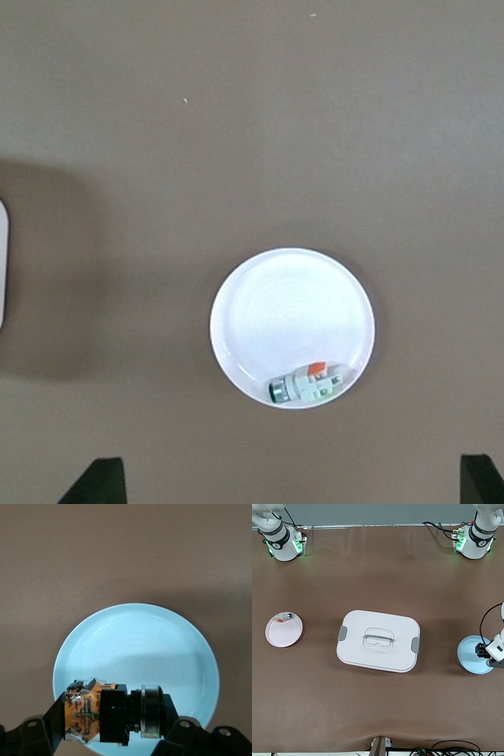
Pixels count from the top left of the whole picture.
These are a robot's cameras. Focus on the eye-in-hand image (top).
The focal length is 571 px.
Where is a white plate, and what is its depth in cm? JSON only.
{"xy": [285, 301], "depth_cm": 64.6}
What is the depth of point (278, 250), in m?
0.629
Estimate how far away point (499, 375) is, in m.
0.650
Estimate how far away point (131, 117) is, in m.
0.637
